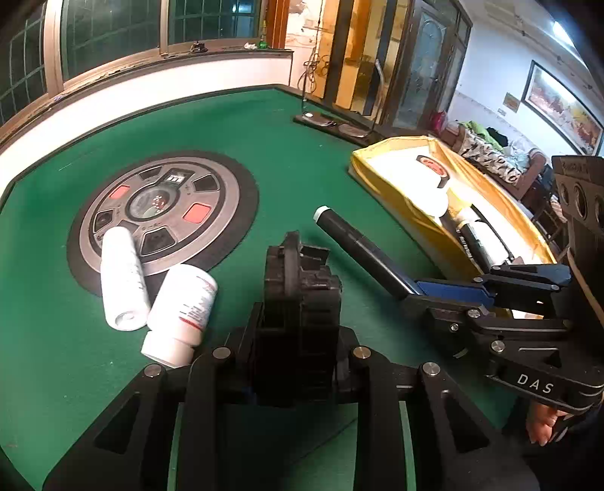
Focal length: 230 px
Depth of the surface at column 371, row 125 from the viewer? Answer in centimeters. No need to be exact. 42 centimeters
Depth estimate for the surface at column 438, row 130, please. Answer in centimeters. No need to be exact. 293 centimeters
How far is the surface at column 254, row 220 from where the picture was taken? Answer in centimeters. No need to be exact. 21 centimeters
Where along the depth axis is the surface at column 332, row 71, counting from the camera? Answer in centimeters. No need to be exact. 123 centimeters
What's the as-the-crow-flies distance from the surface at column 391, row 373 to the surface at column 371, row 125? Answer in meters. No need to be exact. 0.48 meters
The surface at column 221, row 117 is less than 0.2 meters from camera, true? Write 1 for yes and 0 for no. 0
